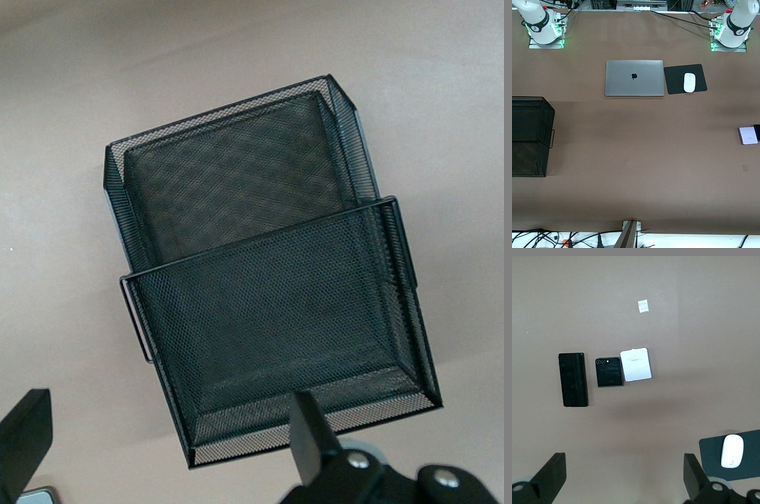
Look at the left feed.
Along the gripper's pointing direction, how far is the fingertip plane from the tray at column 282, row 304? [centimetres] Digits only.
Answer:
35.0
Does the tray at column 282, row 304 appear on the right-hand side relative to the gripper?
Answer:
Yes
